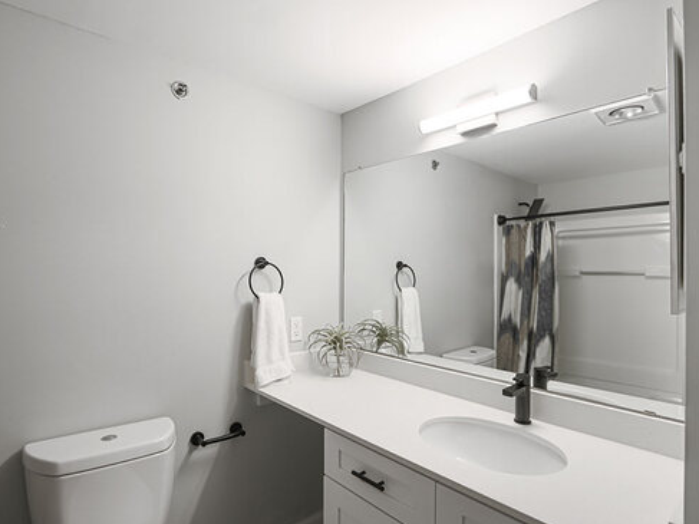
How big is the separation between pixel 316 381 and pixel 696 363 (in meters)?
1.49

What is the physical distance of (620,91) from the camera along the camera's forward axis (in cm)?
136

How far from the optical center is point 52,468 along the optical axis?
118 centimetres

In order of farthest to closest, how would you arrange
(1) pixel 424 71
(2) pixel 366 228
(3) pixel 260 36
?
(2) pixel 366 228 > (1) pixel 424 71 > (3) pixel 260 36

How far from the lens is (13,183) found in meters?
1.32

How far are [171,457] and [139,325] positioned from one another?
0.52 m

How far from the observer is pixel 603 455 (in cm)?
120

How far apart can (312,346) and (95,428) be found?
1021 millimetres

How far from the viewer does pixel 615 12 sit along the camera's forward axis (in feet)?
4.50

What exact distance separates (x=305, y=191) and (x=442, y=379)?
1151mm

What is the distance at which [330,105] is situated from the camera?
2204 mm

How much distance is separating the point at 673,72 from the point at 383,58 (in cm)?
117

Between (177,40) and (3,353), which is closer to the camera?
(3,353)

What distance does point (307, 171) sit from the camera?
2159 mm

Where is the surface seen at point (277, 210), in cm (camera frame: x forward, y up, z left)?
(202, 26, 36)

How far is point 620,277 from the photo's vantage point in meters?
1.37

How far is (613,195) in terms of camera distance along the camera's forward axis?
1393 mm

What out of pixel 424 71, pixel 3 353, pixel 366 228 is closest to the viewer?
pixel 3 353

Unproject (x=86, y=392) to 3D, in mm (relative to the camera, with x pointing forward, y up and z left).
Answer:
(1435, -485, 974)

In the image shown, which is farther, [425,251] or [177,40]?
[425,251]

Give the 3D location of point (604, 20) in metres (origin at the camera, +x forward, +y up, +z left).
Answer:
(1.40, 0.78, -0.82)

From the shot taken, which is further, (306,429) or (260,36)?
(306,429)

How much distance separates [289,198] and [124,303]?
92 centimetres
